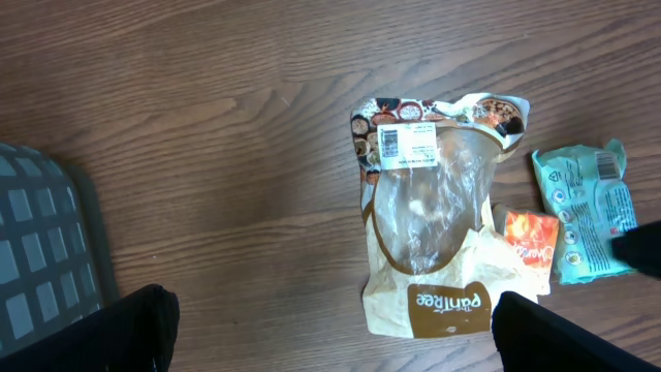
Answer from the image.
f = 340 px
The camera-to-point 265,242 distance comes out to 32.8 cm.
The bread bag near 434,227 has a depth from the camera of 28.9 cm.
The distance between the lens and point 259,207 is 32.5 cm.
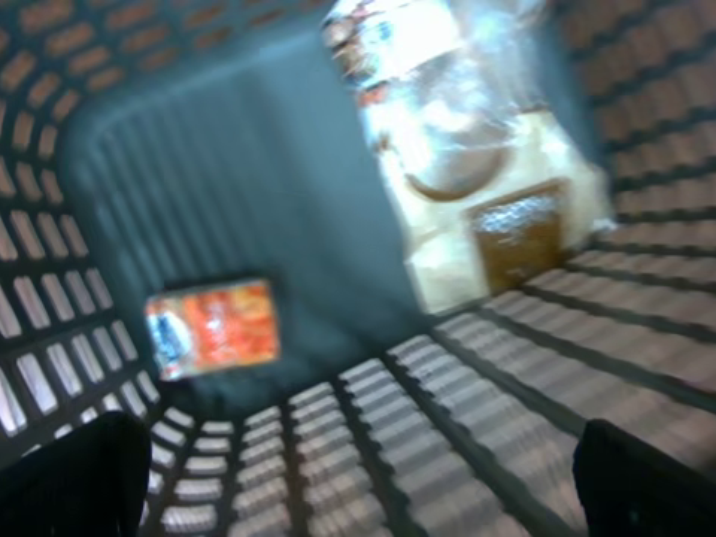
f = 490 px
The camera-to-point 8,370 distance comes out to 19.4 cm.
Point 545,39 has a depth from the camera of 34.8 cm.
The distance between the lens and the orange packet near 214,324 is 30.2 cm.
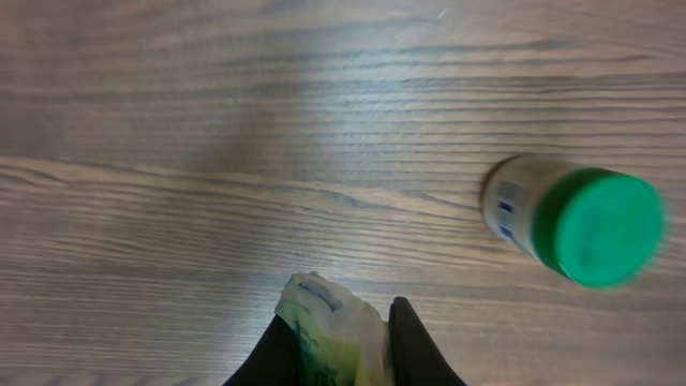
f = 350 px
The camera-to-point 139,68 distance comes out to 22.1 cm.
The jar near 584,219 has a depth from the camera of 18.6 cm.
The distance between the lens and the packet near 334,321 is 7.2 cm.
